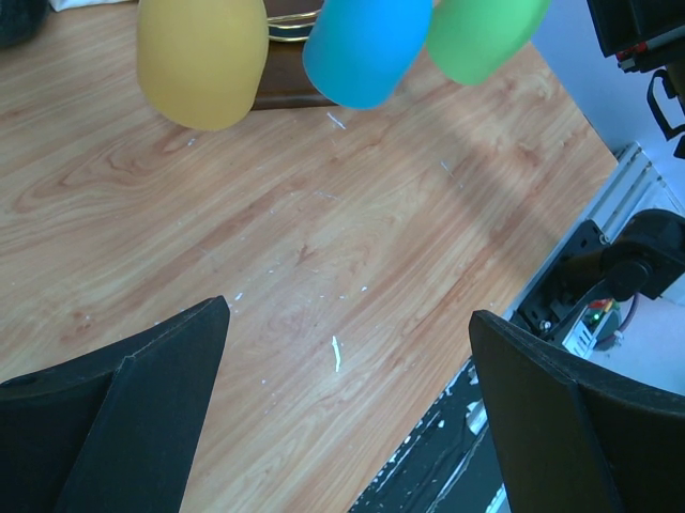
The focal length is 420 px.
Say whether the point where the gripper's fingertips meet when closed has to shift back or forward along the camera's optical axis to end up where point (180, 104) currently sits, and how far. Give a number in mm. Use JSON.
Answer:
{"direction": "forward", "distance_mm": 126}

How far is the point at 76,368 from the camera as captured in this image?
0.272 feet

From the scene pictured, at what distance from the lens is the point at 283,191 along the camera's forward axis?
16.33 inches

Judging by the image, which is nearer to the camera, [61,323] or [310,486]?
[61,323]

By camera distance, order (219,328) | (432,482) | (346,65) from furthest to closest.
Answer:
(432,482), (346,65), (219,328)

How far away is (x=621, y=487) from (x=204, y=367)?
10.8 cm

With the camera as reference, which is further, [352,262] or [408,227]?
[408,227]

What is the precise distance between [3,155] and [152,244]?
5.08 inches

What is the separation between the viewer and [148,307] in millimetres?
345

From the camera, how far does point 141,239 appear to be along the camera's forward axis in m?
0.35

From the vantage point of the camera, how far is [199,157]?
38.9 centimetres

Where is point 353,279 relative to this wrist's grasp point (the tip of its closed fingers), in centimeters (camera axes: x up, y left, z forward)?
(-0.1, -0.5, 27.5)

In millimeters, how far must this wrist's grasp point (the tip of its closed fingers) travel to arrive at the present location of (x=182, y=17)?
199

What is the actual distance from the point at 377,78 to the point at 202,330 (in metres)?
0.26

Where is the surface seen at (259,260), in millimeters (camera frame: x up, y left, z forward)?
(0, 84, 391)

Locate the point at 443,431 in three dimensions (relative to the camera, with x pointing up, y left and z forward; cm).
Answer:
(-17.6, -9.7, 42.8)

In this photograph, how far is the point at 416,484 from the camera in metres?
0.40

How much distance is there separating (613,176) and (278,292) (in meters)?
0.56

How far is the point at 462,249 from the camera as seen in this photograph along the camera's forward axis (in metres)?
0.49

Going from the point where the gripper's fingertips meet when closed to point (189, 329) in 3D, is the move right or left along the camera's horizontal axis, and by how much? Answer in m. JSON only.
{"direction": "left", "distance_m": 0.043}

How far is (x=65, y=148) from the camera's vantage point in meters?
0.35

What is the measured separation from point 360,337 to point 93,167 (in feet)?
0.93

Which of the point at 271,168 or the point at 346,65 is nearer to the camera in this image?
the point at 346,65

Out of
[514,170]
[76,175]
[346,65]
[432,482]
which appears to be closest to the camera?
[346,65]

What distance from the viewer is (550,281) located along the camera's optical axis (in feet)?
1.71

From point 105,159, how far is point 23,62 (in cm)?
10.2

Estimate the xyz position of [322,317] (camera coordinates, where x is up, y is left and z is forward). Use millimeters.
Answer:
(-55, 25, 403)
